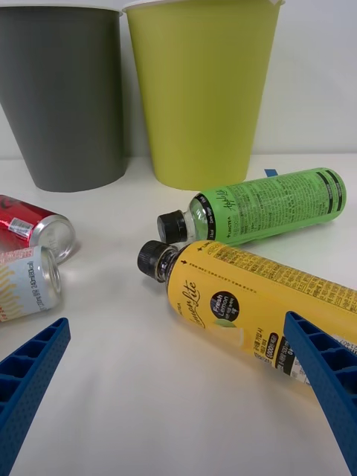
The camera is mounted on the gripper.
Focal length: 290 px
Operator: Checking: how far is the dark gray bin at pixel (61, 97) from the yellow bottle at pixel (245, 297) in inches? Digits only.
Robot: 14.0
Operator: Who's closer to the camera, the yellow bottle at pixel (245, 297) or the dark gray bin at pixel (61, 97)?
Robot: yellow bottle
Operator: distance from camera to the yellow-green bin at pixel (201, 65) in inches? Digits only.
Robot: 13.3
